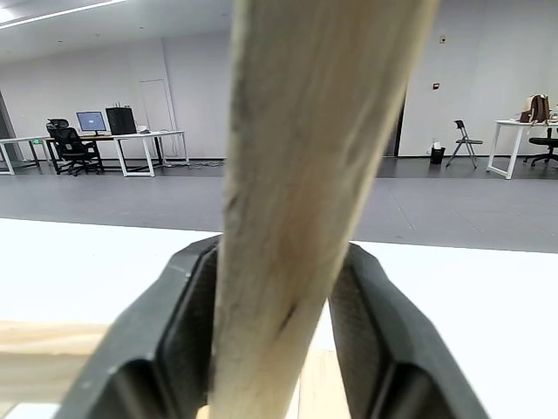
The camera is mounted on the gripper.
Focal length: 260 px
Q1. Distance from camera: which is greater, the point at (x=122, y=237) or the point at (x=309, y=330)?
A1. The point at (x=122, y=237)

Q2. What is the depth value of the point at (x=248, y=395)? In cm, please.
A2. Approx. 7.5 cm

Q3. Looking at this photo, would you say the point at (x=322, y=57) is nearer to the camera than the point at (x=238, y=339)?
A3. Yes

